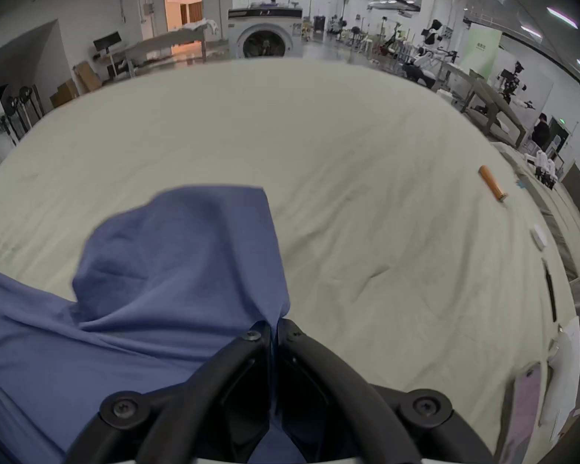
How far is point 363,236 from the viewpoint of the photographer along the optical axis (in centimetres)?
17.9

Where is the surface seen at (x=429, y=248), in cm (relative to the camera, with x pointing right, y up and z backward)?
(13.7, -1.6, -17.7)

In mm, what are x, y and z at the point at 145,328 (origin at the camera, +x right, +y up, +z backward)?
(-133, -91, -151)

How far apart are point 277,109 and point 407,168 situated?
21.5 centimetres

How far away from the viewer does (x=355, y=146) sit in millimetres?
257

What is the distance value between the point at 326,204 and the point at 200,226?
0.127m

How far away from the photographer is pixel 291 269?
0.518 ft

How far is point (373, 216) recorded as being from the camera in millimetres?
192

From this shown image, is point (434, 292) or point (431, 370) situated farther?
point (434, 292)

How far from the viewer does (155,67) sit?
10.926 feet

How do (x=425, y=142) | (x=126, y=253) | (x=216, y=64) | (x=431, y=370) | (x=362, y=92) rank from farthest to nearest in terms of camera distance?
1. (x=216, y=64)
2. (x=362, y=92)
3. (x=425, y=142)
4. (x=126, y=253)
5. (x=431, y=370)

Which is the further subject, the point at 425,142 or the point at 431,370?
the point at 425,142

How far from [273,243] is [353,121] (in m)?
0.246

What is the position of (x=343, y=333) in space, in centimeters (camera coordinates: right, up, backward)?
(3.9, -7.1, -13.5)

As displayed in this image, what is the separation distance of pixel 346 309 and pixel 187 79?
0.630 m

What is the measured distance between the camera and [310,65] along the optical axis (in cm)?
53.0

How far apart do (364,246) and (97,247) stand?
28.3cm

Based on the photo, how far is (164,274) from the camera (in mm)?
178

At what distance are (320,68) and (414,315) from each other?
673mm

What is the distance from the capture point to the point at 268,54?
4.701 feet

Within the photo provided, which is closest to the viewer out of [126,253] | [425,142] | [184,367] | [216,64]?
[184,367]

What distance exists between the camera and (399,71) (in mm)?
3547

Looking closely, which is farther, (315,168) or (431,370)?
(315,168)
